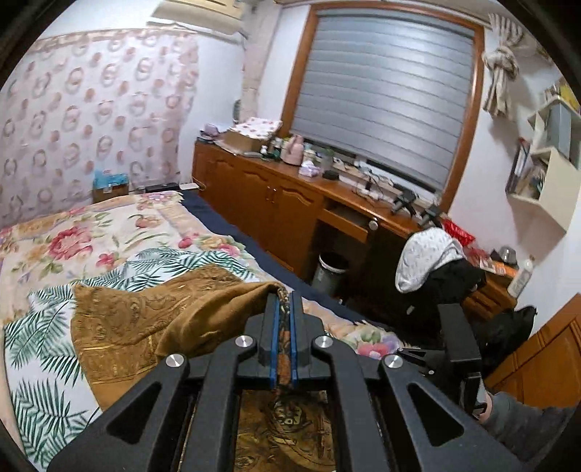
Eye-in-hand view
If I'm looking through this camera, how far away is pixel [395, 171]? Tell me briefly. Depth: 1.37 m.
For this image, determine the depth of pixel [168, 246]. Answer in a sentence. Pixel [168, 246] sits about 0.87 m away.
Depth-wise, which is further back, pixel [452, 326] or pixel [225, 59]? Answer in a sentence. Pixel [225, 59] is farther.
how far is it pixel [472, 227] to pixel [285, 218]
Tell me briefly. Close to 1.24 m.
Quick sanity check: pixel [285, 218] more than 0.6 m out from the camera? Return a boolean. true
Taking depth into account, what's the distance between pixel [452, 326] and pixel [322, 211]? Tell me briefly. Roughly 1.15 m in a straight line.
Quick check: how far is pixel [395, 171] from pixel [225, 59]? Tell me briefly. roughly 1.88 m
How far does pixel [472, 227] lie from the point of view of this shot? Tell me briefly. Roughly 1.02 m from the viewpoint.
